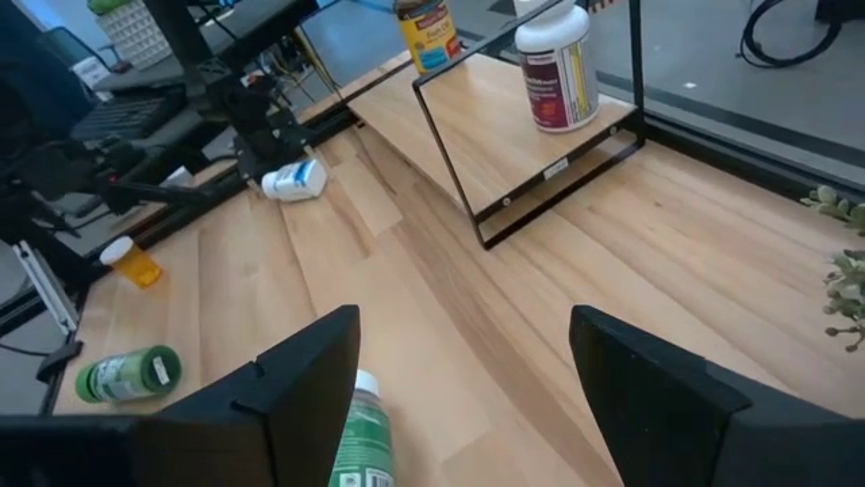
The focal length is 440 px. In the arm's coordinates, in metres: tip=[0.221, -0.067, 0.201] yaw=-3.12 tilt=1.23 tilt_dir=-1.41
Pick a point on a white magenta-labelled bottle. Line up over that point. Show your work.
White magenta-labelled bottle: at (550, 39)
Where the gripper would land: below the image
Offset right in the image ≈ 0.076 m
Offset up in the image ≈ 0.325 m
Image right, in the arm's axes = (cos(yaw), sin(yaw)) = (cos(-3.12), sin(-3.12)) = (-1.000, -0.022)
Image up, in the arm's axes = (-sin(yaw), cos(yaw)) = (0.022, -1.000)
Move = offset right * image right + offset up * image up = 0.076 * (-1.000, -0.022) + 0.325 * (0.022, -1.000) = (-0.069, -0.327) m
Target = tip + move = (0.221, -0.067) + (-0.069, -0.327) = (0.152, -0.394) m
Length of the move = sqrt((-0.069)^2 + (-0.327)^2) = 0.334 m
Lined up already (within 0.02 m)? 0.334 >= 0.02, so no
